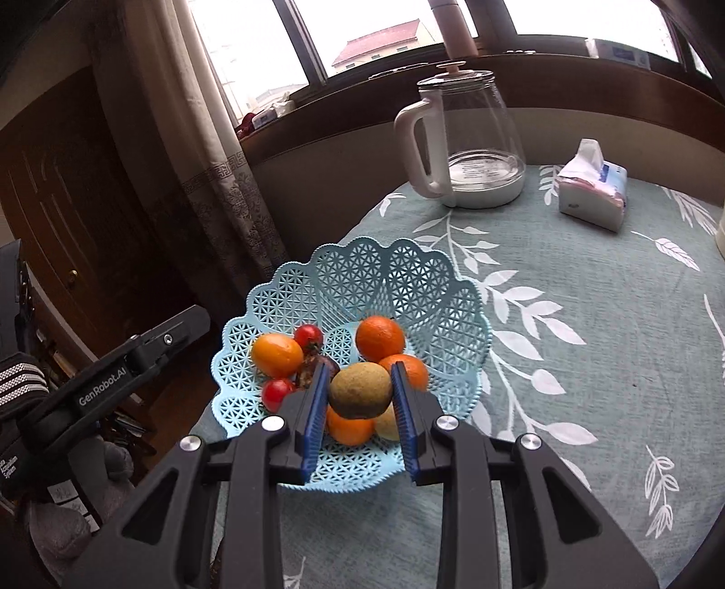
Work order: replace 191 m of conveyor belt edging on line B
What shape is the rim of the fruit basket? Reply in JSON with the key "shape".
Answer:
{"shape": "scalloped"}
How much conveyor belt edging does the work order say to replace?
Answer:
The work order says to replace 191 m of edging.
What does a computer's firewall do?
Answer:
A firewall monitors network traffic and blocks connections that its rules don't allow.
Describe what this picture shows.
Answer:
A black gripper holds a brown, rounded item over a light blue basket of colourful produce on a leaf-patterned tablecloth, with a glass kettle and a pack of tissues further back by the windows.
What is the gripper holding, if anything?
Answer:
It is holding a brown, rounded piece of produce between its two fingertips.
Nearer to camera: the light blue lattice basket at column 435, row 290, or the white handle at column 436, row 143?
Answer:
light blue lattice basket
